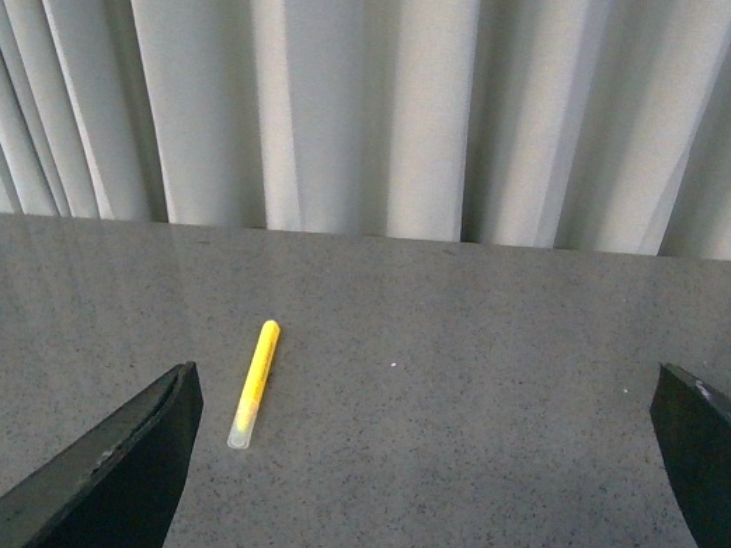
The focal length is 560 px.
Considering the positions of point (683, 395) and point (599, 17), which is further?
point (599, 17)

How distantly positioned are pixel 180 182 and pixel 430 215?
294 millimetres

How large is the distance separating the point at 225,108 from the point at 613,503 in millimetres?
535

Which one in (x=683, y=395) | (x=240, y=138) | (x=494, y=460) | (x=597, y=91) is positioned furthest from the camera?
(x=240, y=138)

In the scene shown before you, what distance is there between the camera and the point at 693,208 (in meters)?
0.660

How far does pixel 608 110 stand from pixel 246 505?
21.03 inches

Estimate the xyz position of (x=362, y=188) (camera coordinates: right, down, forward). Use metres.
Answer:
(-0.003, -0.103, 0.678)

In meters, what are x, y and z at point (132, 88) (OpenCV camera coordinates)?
(-0.263, -0.209, 0.630)

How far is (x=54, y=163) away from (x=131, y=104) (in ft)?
0.376

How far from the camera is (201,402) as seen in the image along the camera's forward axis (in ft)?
0.341

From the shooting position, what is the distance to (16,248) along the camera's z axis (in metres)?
0.628

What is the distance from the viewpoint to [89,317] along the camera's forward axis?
524 millimetres

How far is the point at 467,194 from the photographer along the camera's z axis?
68.7 centimetres

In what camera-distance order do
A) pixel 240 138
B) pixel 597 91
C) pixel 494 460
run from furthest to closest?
1. pixel 240 138
2. pixel 597 91
3. pixel 494 460

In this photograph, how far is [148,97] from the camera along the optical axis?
62.1 cm

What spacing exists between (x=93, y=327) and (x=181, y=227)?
0.685 feet

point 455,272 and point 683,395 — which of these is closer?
point 683,395

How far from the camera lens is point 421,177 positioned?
2.082 feet

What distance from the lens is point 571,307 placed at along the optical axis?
570mm

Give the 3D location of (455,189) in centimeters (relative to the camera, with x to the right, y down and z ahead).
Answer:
(10.4, -9.7, 64.4)

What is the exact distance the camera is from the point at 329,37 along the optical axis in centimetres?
56.1

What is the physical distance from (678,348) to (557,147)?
0.238 meters

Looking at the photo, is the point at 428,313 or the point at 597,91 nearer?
the point at 428,313
